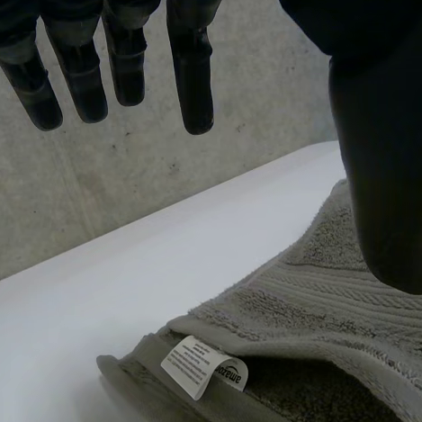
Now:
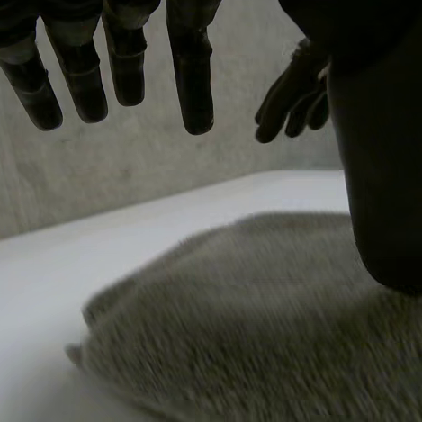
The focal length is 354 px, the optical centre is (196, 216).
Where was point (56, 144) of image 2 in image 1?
[107, 150]
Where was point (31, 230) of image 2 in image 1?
[97, 235]
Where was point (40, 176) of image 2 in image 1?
[98, 183]
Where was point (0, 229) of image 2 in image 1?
[70, 239]
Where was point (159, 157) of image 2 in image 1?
[203, 148]
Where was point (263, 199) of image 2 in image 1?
[316, 174]
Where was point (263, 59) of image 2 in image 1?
[289, 33]
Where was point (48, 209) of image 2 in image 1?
[109, 213]
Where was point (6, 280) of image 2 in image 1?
[101, 284]
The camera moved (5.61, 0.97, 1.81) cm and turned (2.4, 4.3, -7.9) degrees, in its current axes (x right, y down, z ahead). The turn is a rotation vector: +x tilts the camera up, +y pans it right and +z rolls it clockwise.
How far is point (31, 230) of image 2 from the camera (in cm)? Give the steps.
Match in image 1: (97, 235)
Lens distortion: small
Corrected for the turn = (97, 235) rotated by (-2.4, -4.3, 7.9) degrees = (65, 234)
Disparity in x = 65 - 31 = 34 px
Pixels from centre = 65 - 196 = -131 px
Depth = (focal length · move right - pixels from centre · move ahead) / disparity = (354 · 5.61 - (-131) · 1.81) / 34 = (1985.94 - (-237.11)) / 34 = 2223.05 / 34 = 65.4 cm
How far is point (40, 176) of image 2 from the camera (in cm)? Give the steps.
Match in image 1: (98, 183)
Lens distortion: small
Corrected for the turn = (98, 183) rotated by (-2.4, -4.3, 7.9) degrees = (74, 182)
Disparity in x = 74 - 40 = 34 px
Pixels from centre = 74 - 196 = -122 px
Depth = (focal length · move right - pixels from centre · move ahead) / disparity = (354 · 5.61 - (-122) · 1.81) / 34 = (1985.94 - (-220.82)) / 34 = 2206.76 / 34 = 64.9 cm
